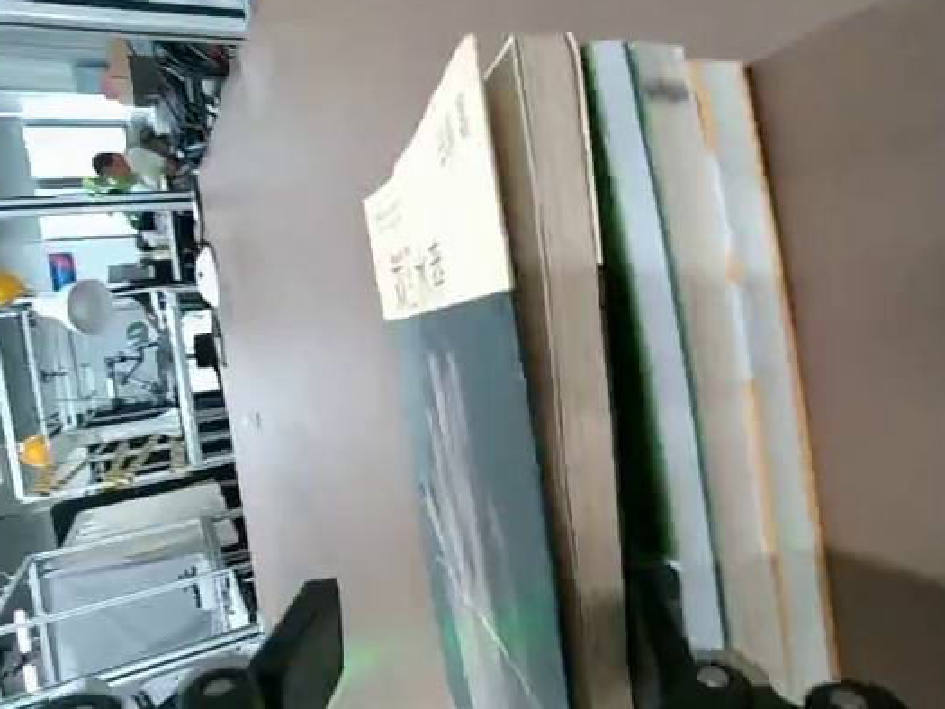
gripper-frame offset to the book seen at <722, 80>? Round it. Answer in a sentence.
Measured from the fingertips in the tool frame, the book seen at <722, 80> lies 0.05m to the right, 0.12m up and 0.02m forward.
